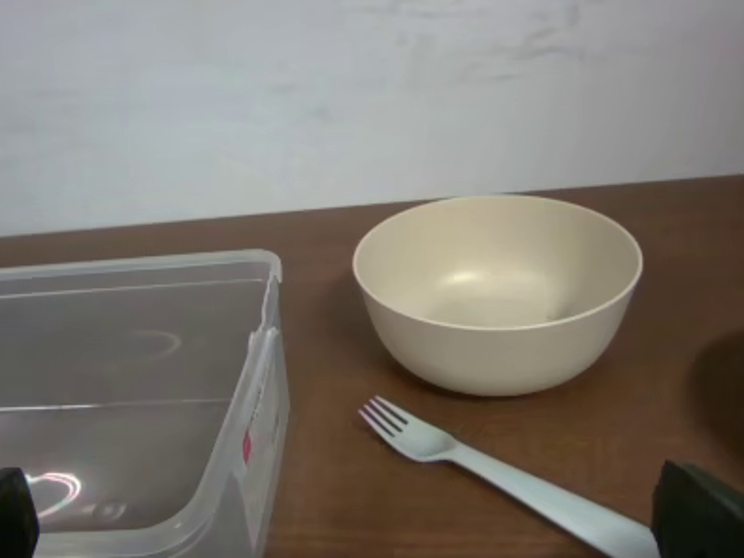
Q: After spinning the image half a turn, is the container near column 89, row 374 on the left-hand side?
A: no
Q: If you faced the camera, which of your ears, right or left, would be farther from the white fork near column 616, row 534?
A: right
